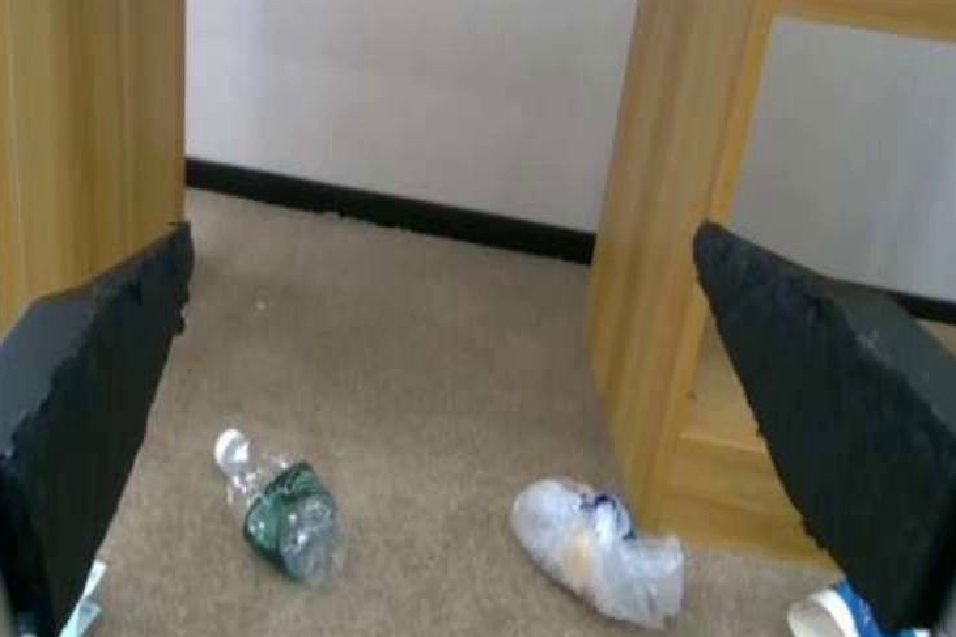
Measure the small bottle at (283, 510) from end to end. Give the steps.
Real size ~ 15.4 cm
Edge pixels: (226, 429), (329, 573)
Size in the image = sqrt((329 - 226)**2 + (573 - 429)**2) = 177 px
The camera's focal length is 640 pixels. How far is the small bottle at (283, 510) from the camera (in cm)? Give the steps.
Depth = focal length * real size / size in the image = 640 * 15.4 / 177 = 55.7 cm
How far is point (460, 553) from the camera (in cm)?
58.2
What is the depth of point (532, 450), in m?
0.72
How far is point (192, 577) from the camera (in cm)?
52.5
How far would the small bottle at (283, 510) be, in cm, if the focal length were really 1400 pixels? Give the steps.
Depth = focal length * real size / size in the image = 1400 * 15.4 / 177 = 121.8 cm
